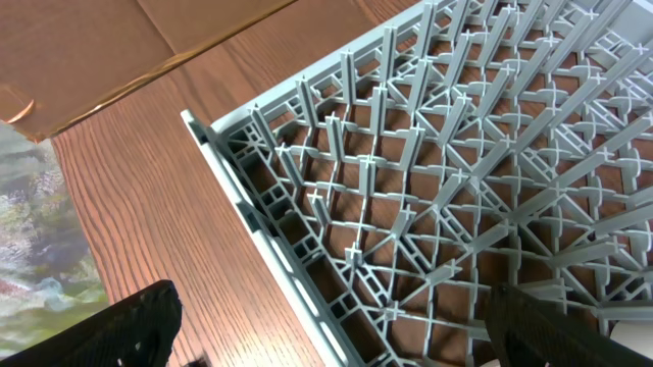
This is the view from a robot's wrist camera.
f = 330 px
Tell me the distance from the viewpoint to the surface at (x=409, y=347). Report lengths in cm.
30.2 cm.
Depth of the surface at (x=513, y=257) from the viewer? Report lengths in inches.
12.4 in.
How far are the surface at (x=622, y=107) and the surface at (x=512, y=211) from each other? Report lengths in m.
0.185 m.
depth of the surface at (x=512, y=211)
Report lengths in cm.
33.1 cm.
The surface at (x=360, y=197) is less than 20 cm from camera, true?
No.
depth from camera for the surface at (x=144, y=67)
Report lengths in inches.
17.6 in.
